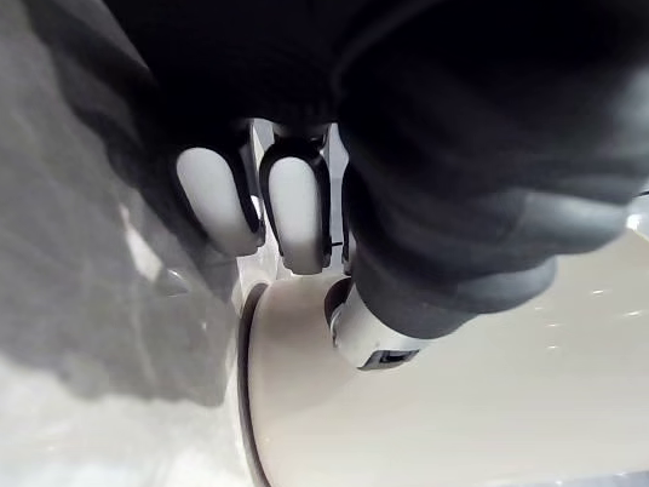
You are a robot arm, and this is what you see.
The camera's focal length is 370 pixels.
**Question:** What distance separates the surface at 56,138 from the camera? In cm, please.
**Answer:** About 7 cm

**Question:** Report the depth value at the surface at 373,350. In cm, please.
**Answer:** About 9 cm

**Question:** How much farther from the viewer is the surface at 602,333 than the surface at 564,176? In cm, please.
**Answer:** About 5 cm

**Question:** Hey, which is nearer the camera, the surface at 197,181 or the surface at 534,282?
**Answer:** The surface at 534,282

